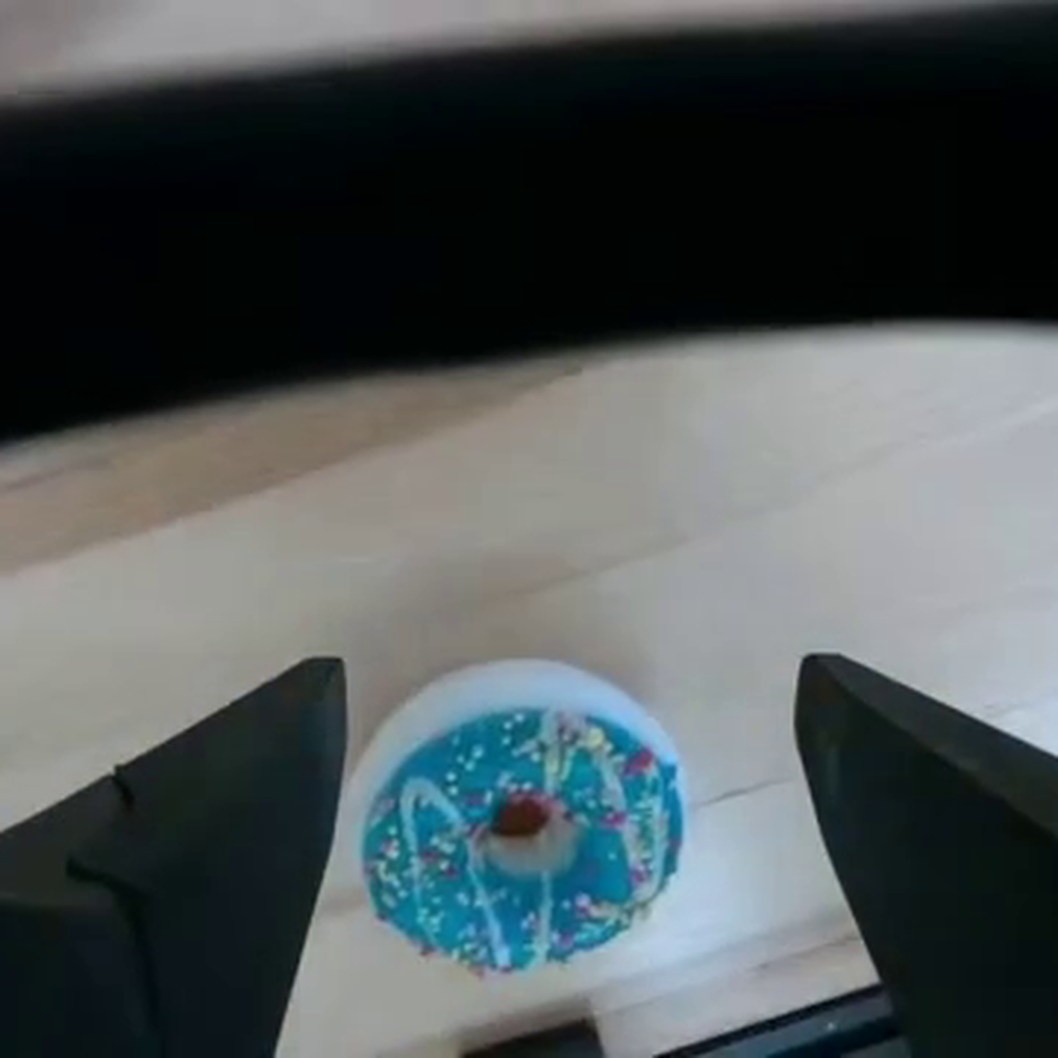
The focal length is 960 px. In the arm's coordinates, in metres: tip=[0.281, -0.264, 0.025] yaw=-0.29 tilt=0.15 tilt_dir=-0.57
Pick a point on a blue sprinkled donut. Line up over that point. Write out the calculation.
Blue sprinkled donut: at (524, 839)
Going straight down, the gripper lands at: (543, 611)
Gap right in the image ~ -0.005 m
Gap up in the image ~ -0.025 m
Image right, in the arm's axes = (cos(yaw), sin(yaw)) = (cos(-0.29), sin(-0.29)) = (0.958, -0.286)
Image up, in the arm's axes = (-sin(yaw), cos(yaw)) = (0.286, 0.958)
Move = gap right * image right + gap up * image up = -0.005 * (0.958, -0.286) + (-0.025) * (0.286, 0.958) = (-0.012, -0.023) m
New position = tip + move = (0.281, -0.264) + (-0.012, -0.023) = (0.269, -0.287) m
Distance to move = sqrt((-0.012)**2 + (-0.023)**2) = 0.026 m
Already lined up (within 0.02 m)? 0.026 >= 0.02, so no
